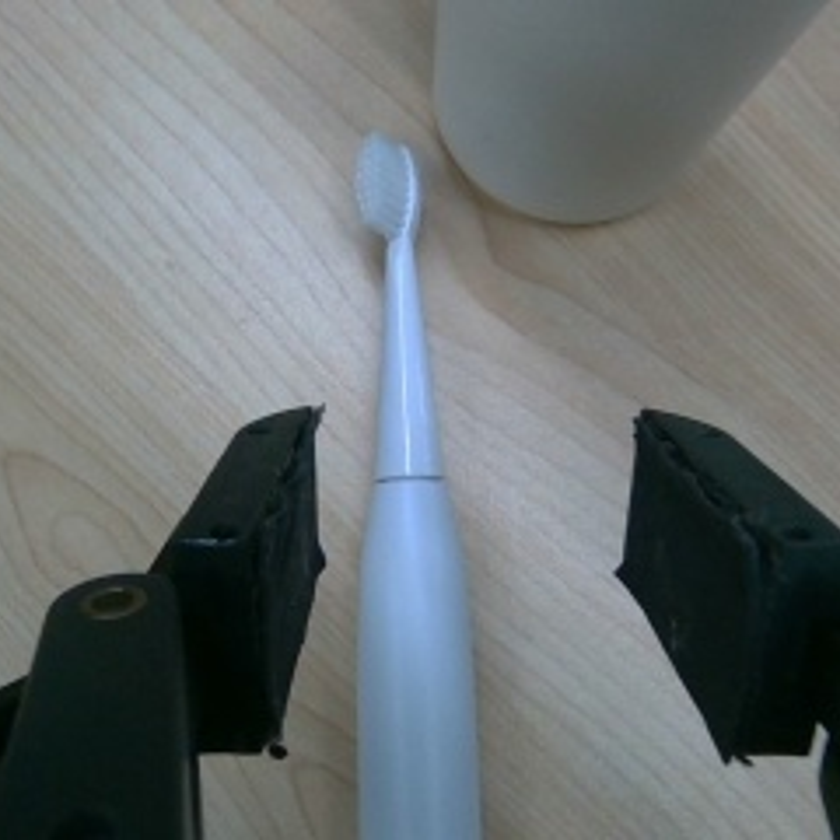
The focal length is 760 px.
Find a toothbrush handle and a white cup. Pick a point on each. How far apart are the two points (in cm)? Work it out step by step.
Toothbrush handle: at (414, 680), depth ≈ 15.6 cm
White cup: at (589, 89), depth ≈ 14.0 cm
Difference in the image plane ≈ 11.9 cm
Depth difference = 15.6 - 14.0 = 1.6 cm
Distance = √(difference in the image plane² + depth difference²) = √(11.9² + 1.6²) = 12.0 cm
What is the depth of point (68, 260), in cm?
18.9
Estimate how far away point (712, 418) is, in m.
0.186
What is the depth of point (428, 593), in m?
0.161
